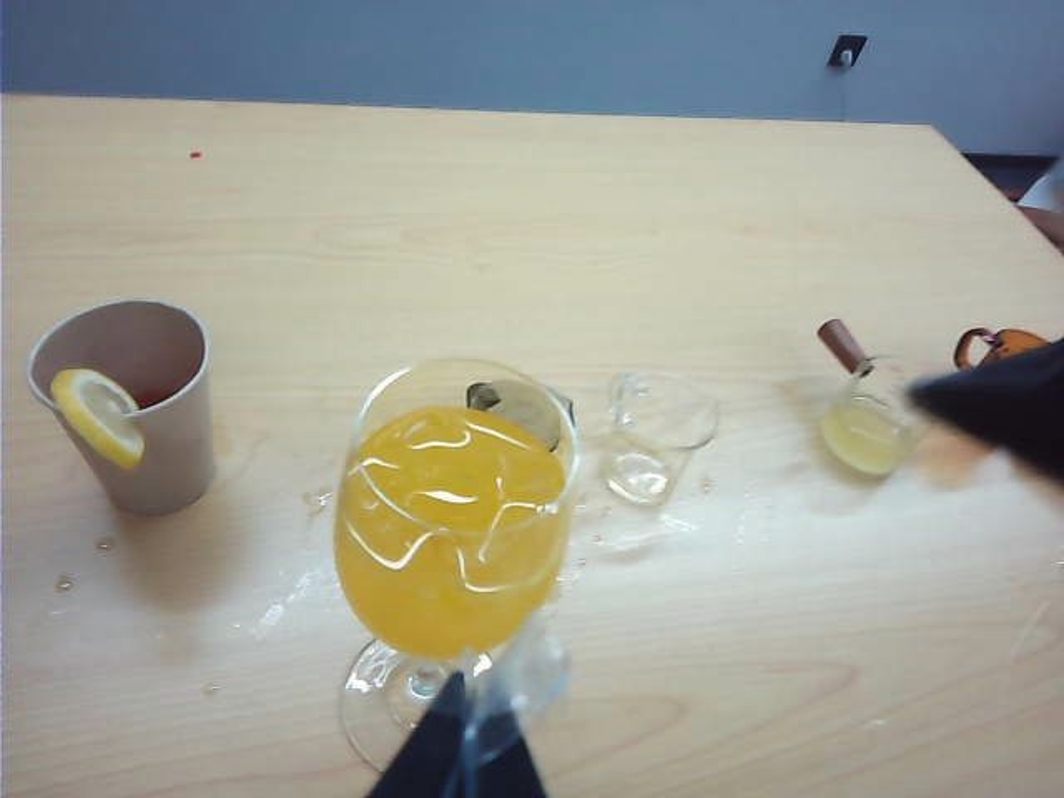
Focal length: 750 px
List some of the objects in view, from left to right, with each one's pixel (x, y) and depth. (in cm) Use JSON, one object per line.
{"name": "lemon slice", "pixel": [92, 403], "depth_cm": 30.8}
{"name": "paper cup", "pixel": [158, 351], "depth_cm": 39.0}
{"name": "wine glass", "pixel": [456, 491], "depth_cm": 23.6}

